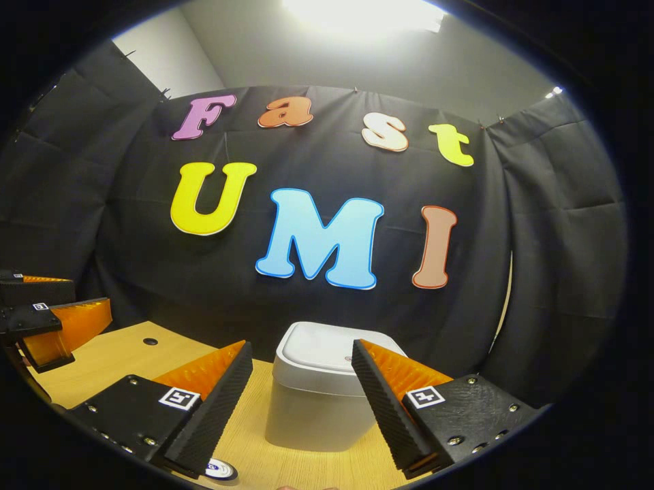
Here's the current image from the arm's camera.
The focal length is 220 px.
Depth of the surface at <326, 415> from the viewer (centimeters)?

In camera coordinates, the surface at <326, 415> has a depth of 21.3 cm.

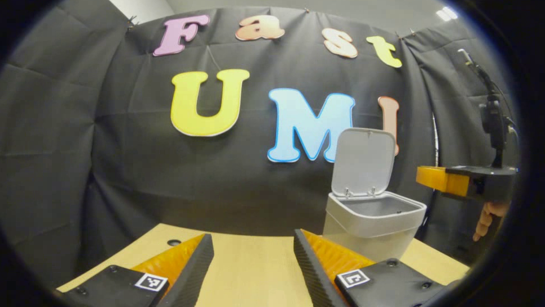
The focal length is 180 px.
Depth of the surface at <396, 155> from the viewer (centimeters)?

In camera coordinates, the surface at <396, 155> has a depth of 76.9 cm.

